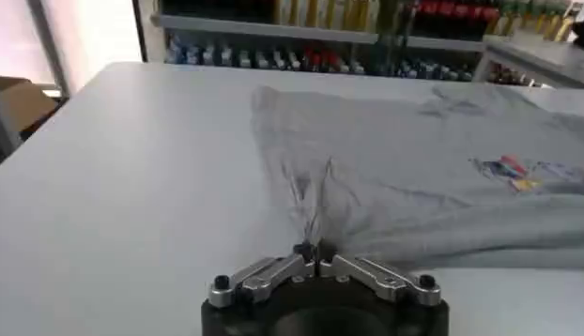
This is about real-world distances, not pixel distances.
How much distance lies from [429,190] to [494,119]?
296 millimetres

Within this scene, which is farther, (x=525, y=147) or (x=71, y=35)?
(x=71, y=35)

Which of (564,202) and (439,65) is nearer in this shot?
(564,202)

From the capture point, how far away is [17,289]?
0.639ft

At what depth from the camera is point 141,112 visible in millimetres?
402

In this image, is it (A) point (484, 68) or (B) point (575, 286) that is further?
(A) point (484, 68)

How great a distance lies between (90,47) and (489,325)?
205.2 cm

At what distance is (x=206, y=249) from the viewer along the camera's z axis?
0.23 metres

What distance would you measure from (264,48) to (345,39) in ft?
1.26

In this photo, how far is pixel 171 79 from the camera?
50.1cm

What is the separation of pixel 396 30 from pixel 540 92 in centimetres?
67.7

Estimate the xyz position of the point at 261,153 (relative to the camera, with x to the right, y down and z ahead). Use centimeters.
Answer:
(-3.4, -1.6, 35.0)

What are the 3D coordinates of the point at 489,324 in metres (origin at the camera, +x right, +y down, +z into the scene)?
(0.133, 0.105, 0.204)

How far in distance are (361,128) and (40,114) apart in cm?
184.4

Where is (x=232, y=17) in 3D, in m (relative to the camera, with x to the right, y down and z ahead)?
(-0.223, -0.565, 1.169)

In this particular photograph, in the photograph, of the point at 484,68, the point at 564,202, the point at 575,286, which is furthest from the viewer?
the point at 484,68

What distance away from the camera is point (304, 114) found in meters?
0.43

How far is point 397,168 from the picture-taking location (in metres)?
0.34

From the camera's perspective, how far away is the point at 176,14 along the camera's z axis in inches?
44.56

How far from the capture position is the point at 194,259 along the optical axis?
0.23 m

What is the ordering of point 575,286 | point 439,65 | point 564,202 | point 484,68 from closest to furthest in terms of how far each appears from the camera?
point 575,286
point 564,202
point 484,68
point 439,65

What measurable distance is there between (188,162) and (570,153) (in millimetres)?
514

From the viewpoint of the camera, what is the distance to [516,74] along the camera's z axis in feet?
5.00
